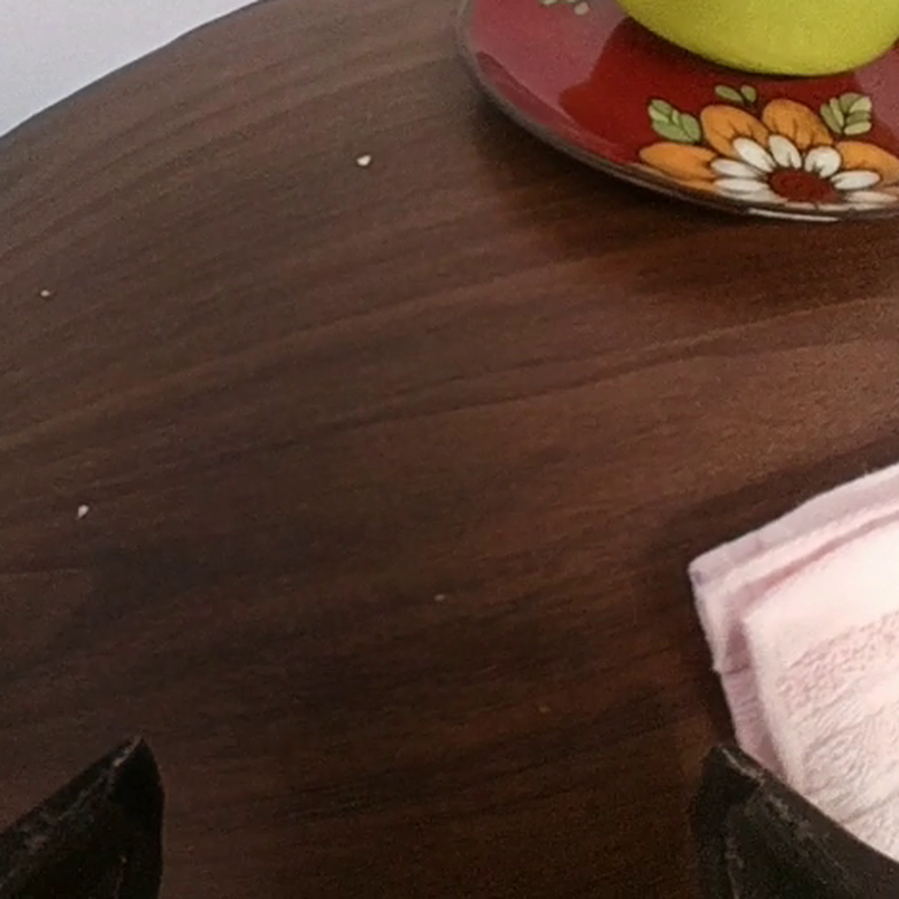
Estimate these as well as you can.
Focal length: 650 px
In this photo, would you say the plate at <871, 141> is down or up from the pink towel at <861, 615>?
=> up
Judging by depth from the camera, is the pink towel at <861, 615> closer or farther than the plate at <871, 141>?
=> closer
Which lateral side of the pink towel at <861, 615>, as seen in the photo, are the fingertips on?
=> left
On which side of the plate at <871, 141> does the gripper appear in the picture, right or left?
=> left
